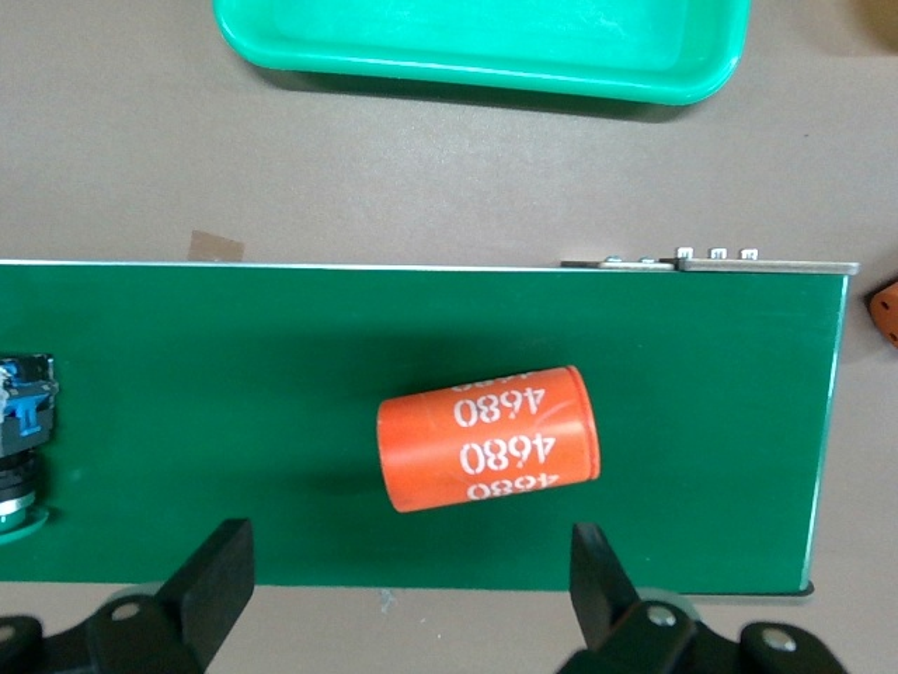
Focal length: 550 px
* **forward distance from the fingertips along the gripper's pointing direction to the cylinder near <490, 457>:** 1.4 in
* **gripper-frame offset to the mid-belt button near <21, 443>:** Left 6.7 in, up 0.4 in and forward 2.5 in
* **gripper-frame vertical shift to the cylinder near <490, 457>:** Up 0.5 in
